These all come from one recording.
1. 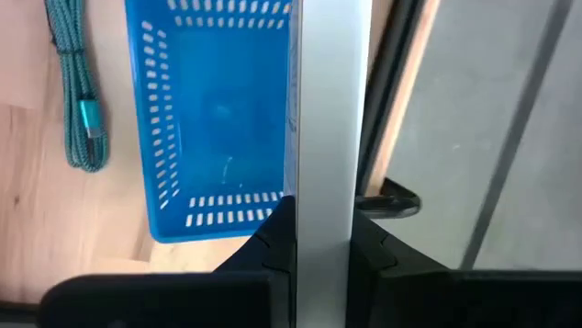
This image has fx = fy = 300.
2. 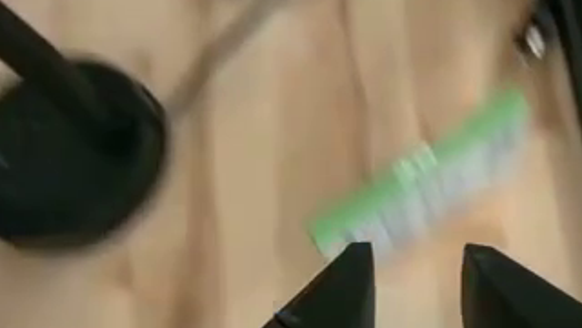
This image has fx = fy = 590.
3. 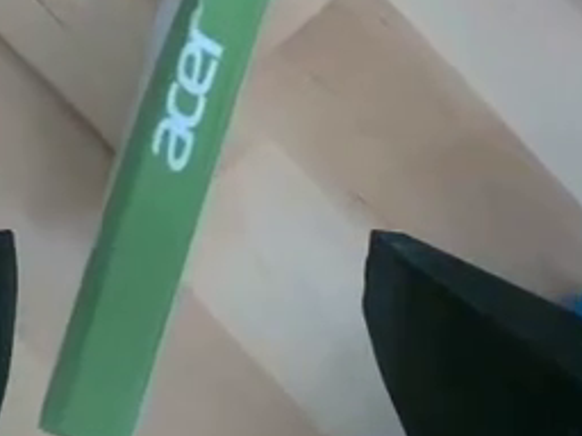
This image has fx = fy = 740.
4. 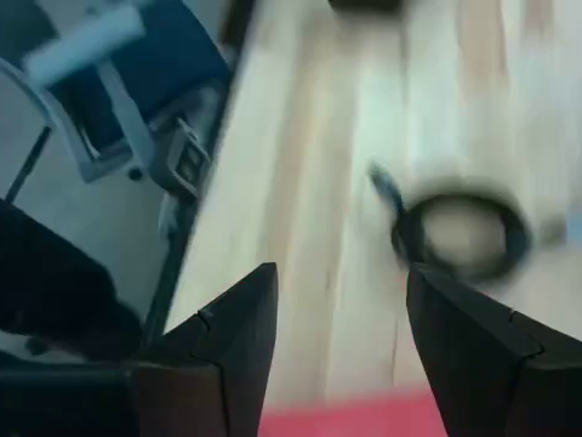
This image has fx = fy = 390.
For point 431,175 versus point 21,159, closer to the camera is point 431,175.
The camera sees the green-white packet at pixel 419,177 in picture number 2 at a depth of 25.6cm.
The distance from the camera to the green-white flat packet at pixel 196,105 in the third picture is 10.3cm.
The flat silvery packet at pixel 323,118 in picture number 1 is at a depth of 6.9cm.
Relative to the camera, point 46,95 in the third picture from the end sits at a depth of 33.0cm.
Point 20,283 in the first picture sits 23.1cm from the camera.
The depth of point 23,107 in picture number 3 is 18.6cm.
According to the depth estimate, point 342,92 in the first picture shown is 6.8cm from the camera.
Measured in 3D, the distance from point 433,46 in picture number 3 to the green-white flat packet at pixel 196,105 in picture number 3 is 10.3cm.
